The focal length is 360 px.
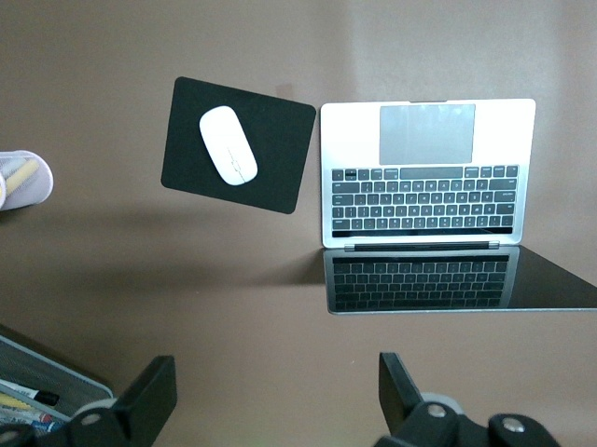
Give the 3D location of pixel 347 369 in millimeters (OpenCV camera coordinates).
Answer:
(77, 236, 599)

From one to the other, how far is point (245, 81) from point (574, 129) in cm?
47.6

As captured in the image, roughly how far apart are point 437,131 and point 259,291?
0.36 metres

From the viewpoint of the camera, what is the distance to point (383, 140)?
51.8cm

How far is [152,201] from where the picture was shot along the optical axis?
547mm

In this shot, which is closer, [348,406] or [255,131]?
[255,131]

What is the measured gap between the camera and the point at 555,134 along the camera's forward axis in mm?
518

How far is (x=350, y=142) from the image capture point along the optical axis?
1.701 feet

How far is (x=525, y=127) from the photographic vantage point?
1.681ft

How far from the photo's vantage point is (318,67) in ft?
1.66

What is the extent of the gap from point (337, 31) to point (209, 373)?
567mm

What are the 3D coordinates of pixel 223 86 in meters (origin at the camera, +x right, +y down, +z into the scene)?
(-0.111, -0.201, 0.511)

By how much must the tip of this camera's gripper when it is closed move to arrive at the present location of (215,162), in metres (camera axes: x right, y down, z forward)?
(-0.110, -0.154, 0.347)

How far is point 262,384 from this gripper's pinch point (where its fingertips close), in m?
0.49

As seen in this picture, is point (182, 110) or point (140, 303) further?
point (140, 303)

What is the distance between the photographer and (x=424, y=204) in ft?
1.76

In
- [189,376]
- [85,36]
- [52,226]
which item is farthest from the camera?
[189,376]

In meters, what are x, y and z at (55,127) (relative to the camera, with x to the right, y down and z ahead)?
(-0.362, -0.148, 0.527)

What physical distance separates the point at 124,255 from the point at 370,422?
0.50 m

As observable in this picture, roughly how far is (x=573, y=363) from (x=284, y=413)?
0.49 metres

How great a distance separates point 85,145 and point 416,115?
1.593 ft

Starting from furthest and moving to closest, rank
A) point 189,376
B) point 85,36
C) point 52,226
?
point 189,376
point 52,226
point 85,36

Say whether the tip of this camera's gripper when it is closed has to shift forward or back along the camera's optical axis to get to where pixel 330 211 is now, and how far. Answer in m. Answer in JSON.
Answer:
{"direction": "forward", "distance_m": 0.377}

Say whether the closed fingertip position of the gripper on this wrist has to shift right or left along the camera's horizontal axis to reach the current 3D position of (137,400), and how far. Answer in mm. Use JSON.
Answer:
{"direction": "left", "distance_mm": 43}

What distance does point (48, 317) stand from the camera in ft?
1.93

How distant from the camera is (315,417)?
618mm
